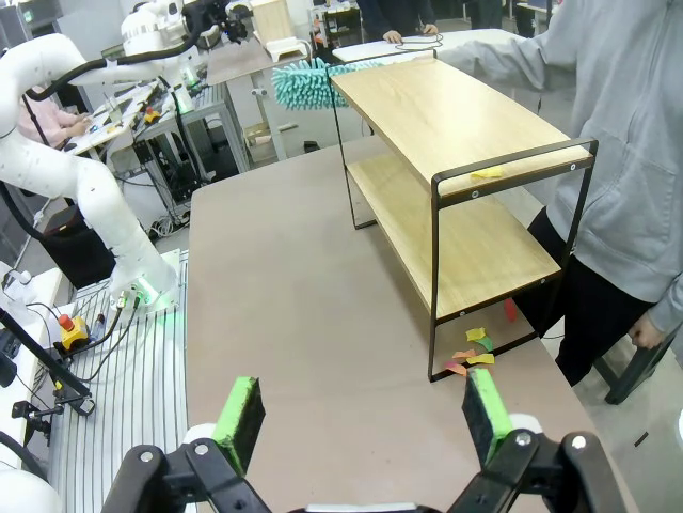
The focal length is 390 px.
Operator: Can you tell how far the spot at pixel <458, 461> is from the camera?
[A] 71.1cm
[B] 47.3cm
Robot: B
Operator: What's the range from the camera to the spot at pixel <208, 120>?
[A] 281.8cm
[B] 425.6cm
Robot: A
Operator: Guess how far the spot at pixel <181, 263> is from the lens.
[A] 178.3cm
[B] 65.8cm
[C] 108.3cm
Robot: C
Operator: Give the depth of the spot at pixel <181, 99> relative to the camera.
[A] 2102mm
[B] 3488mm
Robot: A
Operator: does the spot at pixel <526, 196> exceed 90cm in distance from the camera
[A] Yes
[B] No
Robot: A
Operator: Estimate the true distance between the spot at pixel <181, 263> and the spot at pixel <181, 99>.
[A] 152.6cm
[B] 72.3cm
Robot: A
